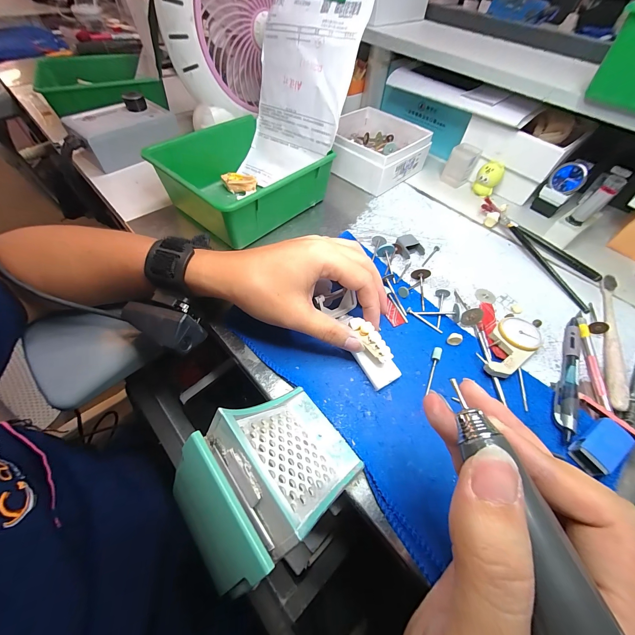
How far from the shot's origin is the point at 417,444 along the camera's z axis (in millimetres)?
213

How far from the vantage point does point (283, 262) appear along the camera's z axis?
0.21m

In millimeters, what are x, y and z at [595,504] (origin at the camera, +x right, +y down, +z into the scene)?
(98, 67, 98)

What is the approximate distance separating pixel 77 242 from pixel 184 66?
30.8 cm

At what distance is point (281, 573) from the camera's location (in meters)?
0.26

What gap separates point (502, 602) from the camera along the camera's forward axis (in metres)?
0.08

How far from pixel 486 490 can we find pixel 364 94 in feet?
2.14

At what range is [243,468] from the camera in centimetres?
13.9

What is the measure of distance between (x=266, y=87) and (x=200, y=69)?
10.5 cm

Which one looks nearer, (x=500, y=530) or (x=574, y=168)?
(x=500, y=530)

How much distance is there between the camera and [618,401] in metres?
0.23

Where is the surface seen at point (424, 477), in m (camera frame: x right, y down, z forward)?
(0.077, 0.117, 0.201)

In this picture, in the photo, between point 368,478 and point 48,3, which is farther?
point 48,3

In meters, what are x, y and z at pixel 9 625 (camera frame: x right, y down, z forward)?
(-0.185, 0.185, 0.164)

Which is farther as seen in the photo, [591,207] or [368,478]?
[591,207]

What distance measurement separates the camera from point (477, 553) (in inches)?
3.31

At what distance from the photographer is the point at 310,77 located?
0.32m

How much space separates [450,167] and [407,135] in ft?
0.28

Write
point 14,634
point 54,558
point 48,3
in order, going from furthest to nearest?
point 48,3, point 54,558, point 14,634

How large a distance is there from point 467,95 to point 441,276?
28.3 cm

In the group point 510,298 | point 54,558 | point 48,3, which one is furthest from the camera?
point 48,3

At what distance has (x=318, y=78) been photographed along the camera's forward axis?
1.014 ft

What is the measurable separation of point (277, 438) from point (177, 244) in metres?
0.17
